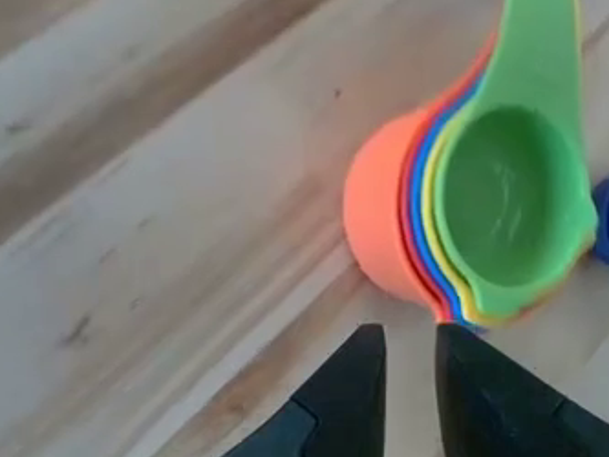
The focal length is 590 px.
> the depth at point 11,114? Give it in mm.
200 millimetres.
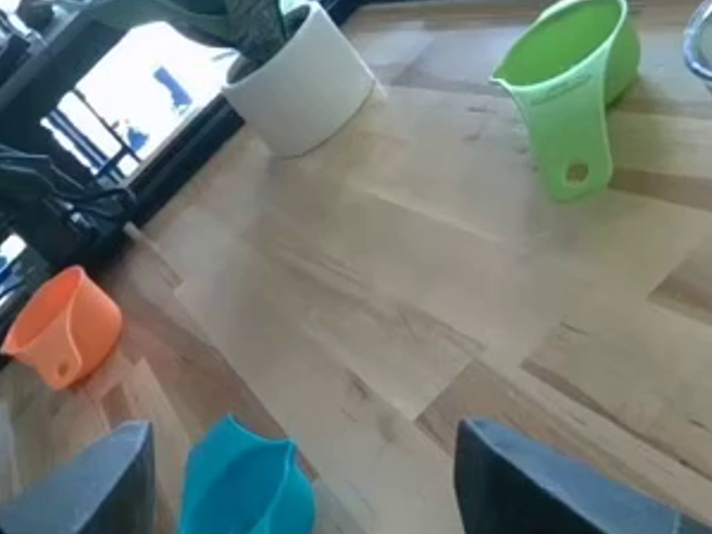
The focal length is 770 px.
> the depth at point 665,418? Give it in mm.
261 millimetres.
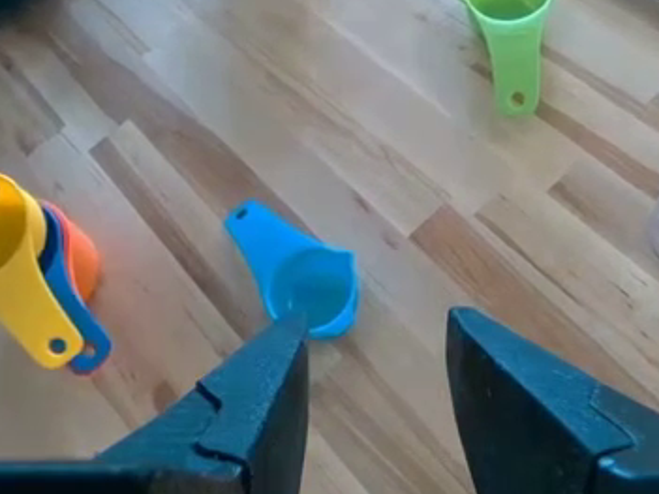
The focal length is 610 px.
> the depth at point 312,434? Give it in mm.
390 millimetres.
